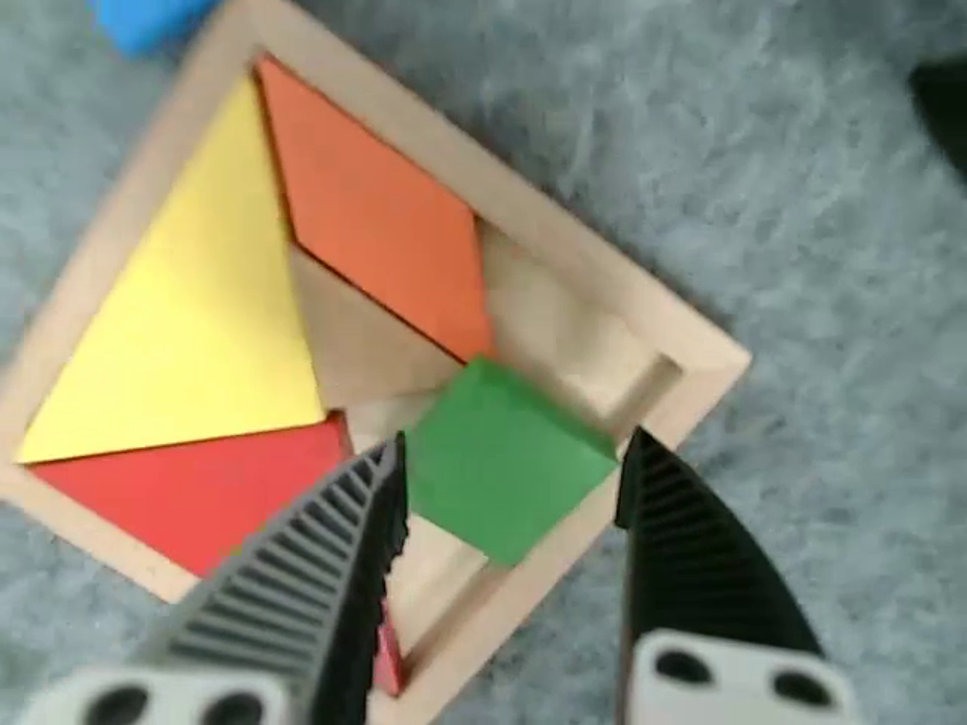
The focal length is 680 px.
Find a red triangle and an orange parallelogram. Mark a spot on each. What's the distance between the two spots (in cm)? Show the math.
Red triangle: pixel (198, 490), depth ≈ 14.6 cm
Orange parallelogram: pixel (380, 212), depth ≈ 13.0 cm
Offset across the image ≈ 6.9 cm
Depth offset = 14.6 - 13.0 = 1.6 cm
Total distance = sqrt(offset across the image^2 + depth offset^2) = sqrt(6.9^2 + 1.6^2) = 7.1 cm
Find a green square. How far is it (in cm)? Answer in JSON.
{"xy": [506, 455], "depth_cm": 14.1}
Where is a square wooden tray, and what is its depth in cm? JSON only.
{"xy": [688, 379], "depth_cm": 13.9}
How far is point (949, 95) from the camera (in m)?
0.120
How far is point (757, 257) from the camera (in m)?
0.134
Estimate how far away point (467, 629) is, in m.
0.159
